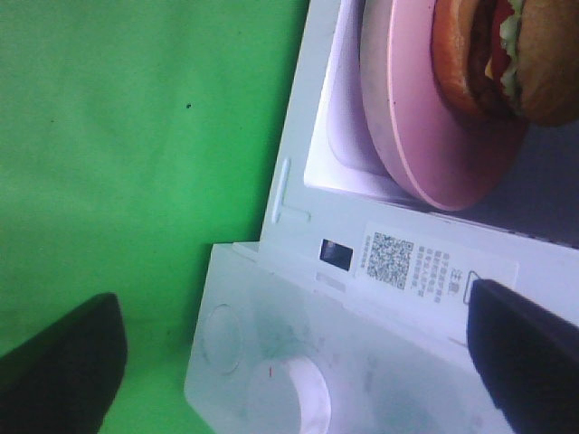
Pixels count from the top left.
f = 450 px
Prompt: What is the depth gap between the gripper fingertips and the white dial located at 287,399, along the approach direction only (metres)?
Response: About 0.040 m

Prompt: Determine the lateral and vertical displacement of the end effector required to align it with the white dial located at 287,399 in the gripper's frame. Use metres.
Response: Left: 0.000 m and down: 0.066 m

